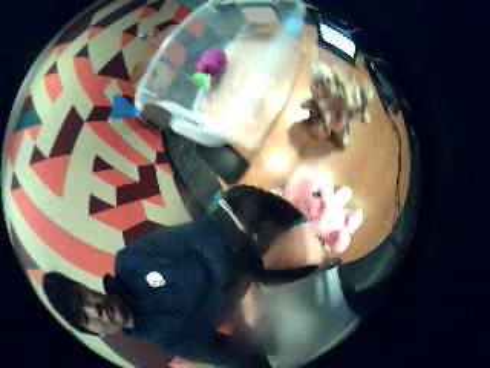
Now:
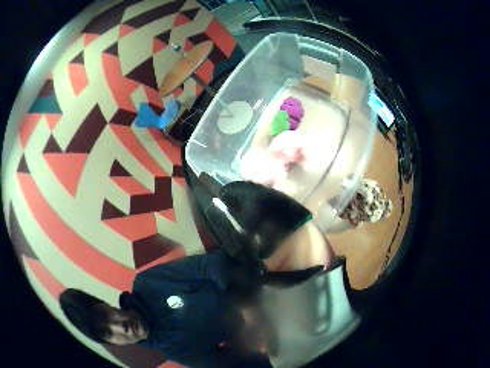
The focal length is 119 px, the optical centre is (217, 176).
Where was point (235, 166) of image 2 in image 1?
[187, 114]
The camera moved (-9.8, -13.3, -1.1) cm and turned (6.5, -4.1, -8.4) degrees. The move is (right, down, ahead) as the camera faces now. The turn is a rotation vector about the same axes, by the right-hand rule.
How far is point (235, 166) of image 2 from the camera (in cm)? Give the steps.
Same point in image 1: (187, 114)
Lens distortion: too large to triangulate
Depth by eye ≈ 37.6 cm
